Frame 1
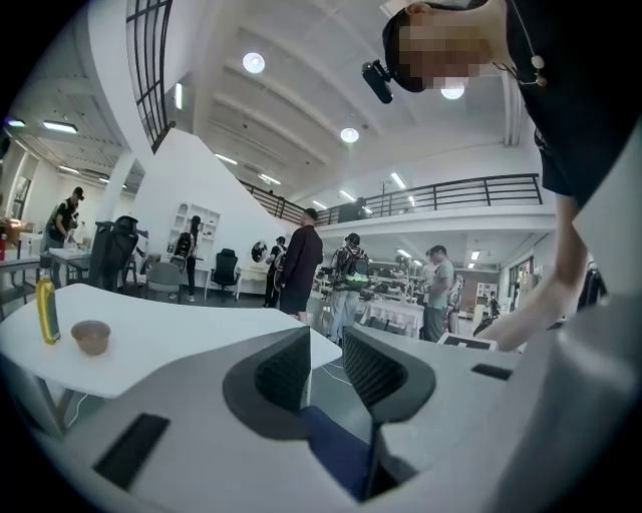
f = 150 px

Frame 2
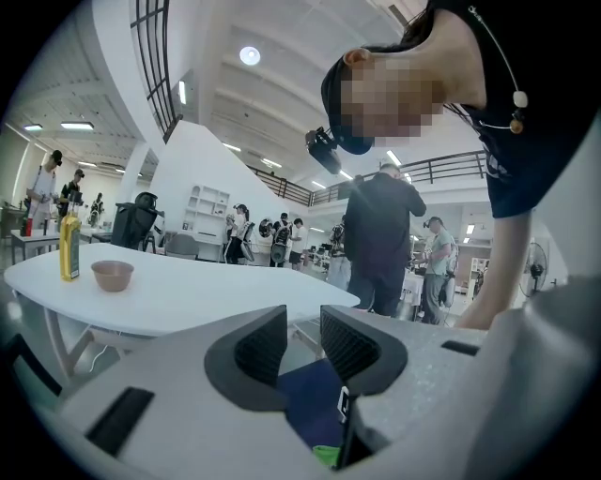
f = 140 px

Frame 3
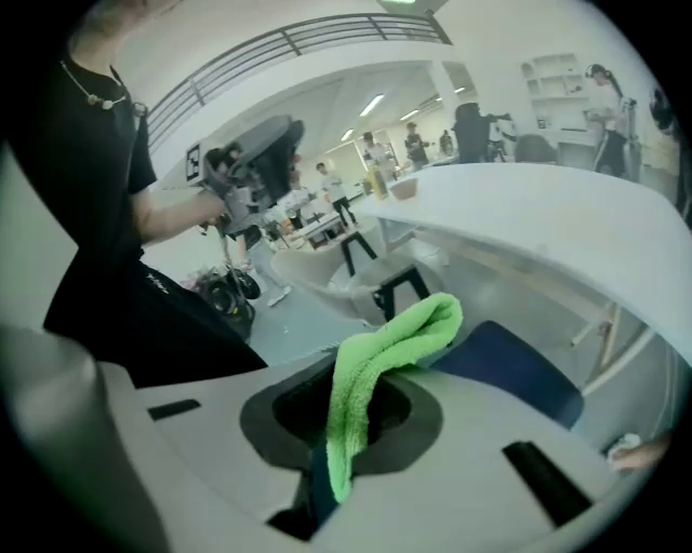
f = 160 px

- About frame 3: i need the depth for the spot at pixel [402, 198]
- About 0.54 meters
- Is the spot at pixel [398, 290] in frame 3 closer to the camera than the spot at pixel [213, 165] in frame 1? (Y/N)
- Y
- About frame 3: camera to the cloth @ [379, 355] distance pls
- About 0.08 meters
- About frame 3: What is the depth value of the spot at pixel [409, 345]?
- About 0.08 meters
